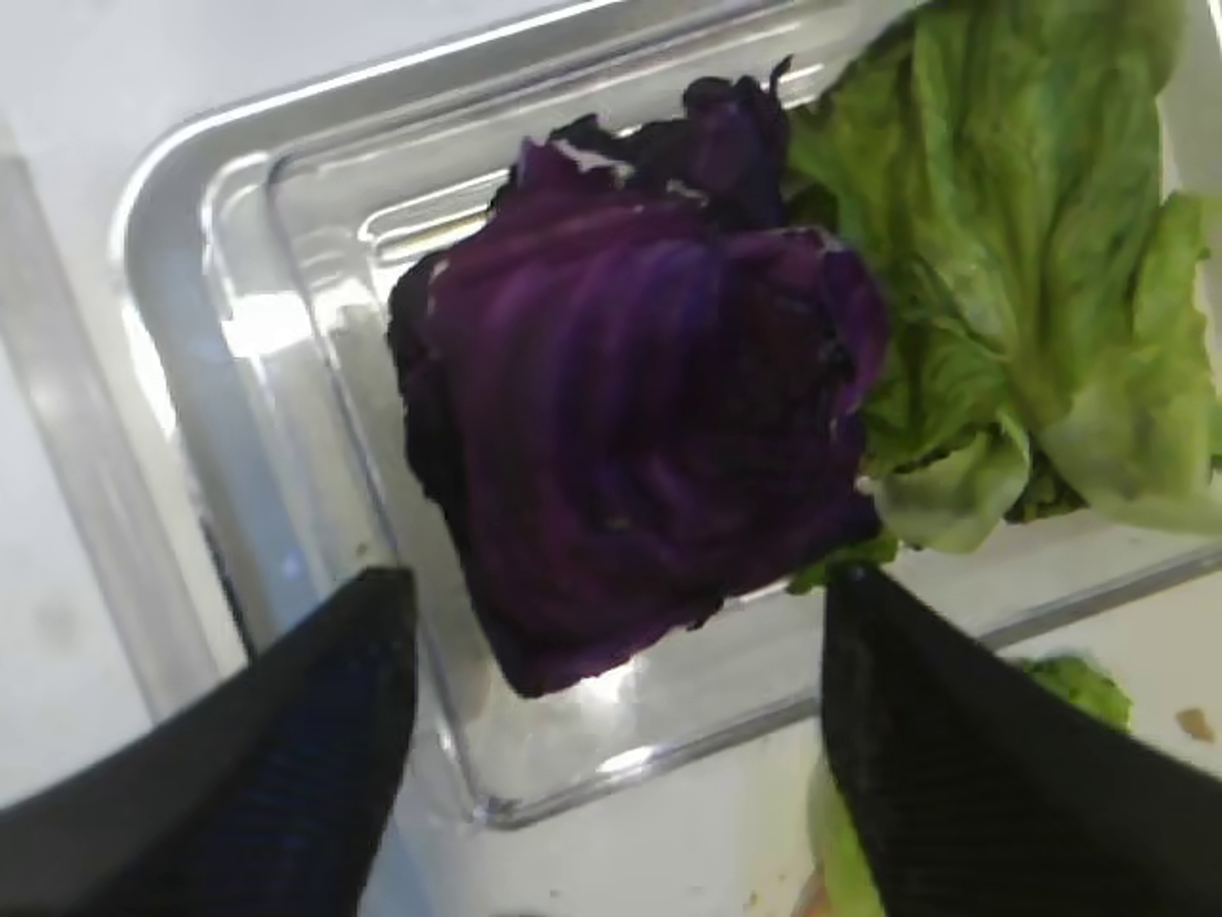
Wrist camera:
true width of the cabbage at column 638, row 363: 4 in
